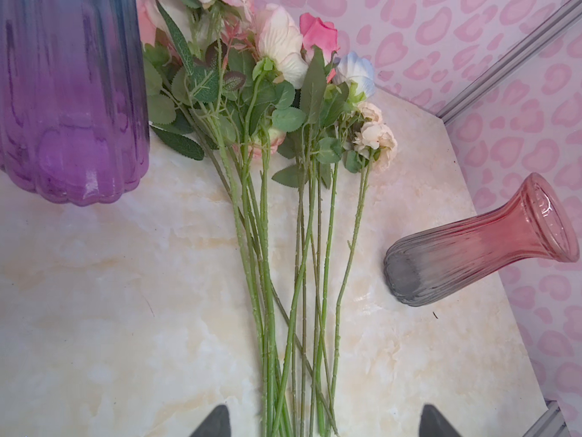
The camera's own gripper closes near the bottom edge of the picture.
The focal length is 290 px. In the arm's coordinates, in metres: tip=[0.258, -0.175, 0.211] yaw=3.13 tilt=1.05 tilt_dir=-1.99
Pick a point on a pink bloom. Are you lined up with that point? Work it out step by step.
Pink bloom: at (317, 30)
Spot straight below the gripper: (182, 414)
Gap right in the picture ~ 0.054 m
Gap up in the picture ~ 0.393 m
Picture right, in the arm's axes = (cos(yaw), sin(yaw)) = (cos(3.13), sin(3.13)) = (-1.000, 0.012)
Picture up, in the arm's axes = (-sin(yaw), cos(yaw)) = (-0.012, -1.000)
Move = gap right * picture right + gap up * picture up = 0.054 * (-1.000, 0.012) + 0.393 * (-0.012, -1.000) = (-0.059, -0.392) m
New position = tip + move = (0.258, -0.175) + (-0.059, -0.392) = (0.199, -0.567) m
Distance to move = sqrt((-0.059)**2 + (-0.392)**2) = 0.396 m
Lined up (within 0.02 m)? 0.396 >= 0.02, so no
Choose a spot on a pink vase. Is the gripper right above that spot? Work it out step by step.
Pink vase: at (440, 259)
Spot straight below the gripper: (182, 414)
Gap right in the picture ~ 0.269 m
Gap up in the picture ~ 0.168 m
Picture right, in the arm's axes = (cos(yaw), sin(yaw)) = (cos(3.13), sin(3.13)) = (-1.000, 0.012)
Picture up, in the arm's axes = (-sin(yaw), cos(yaw)) = (-0.012, -1.000)
Move = gap right * picture right + gap up * picture up = 0.269 * (-1.000, 0.012) + 0.168 * (-0.012, -1.000) = (-0.271, -0.165) m
New position = tip + move = (0.258, -0.175) + (-0.271, -0.165) = (-0.013, -0.340) m
Distance to move = sqrt((-0.271)**2 + (-0.165)**2) = 0.317 m
Lined up (within 0.02 m)? 0.317 >= 0.02, so no
